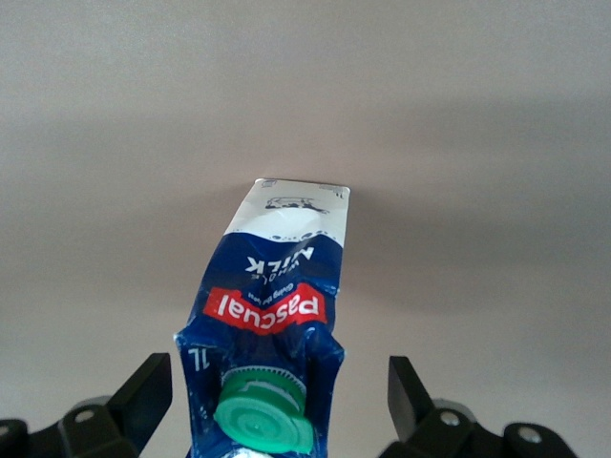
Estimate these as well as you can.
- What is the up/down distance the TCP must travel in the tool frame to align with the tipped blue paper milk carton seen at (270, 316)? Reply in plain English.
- I'd say 2.6 centimetres up.
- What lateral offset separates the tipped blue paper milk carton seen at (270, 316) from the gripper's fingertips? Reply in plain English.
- Roughly 0.4 centimetres left for the tipped blue paper milk carton seen at (270, 316).
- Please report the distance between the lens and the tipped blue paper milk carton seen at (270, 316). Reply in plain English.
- It's about 15.0 centimetres away.
